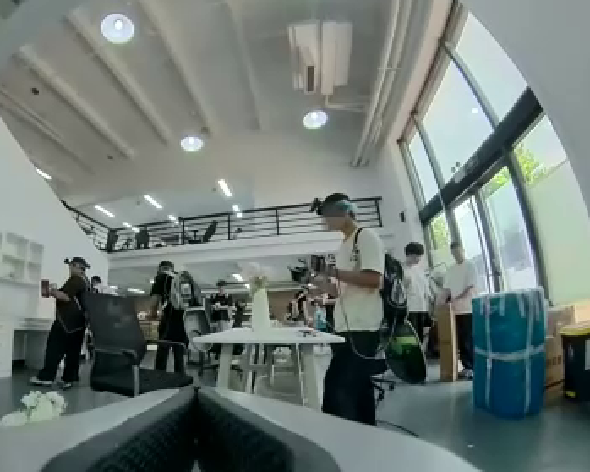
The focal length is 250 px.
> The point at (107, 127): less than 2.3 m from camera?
No
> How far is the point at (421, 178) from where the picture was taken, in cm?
511.3 cm
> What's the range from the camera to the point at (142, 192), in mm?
5684 mm
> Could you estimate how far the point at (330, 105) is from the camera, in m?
5.146 m
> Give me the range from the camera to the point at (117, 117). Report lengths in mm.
4759 mm
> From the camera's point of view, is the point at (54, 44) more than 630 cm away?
No
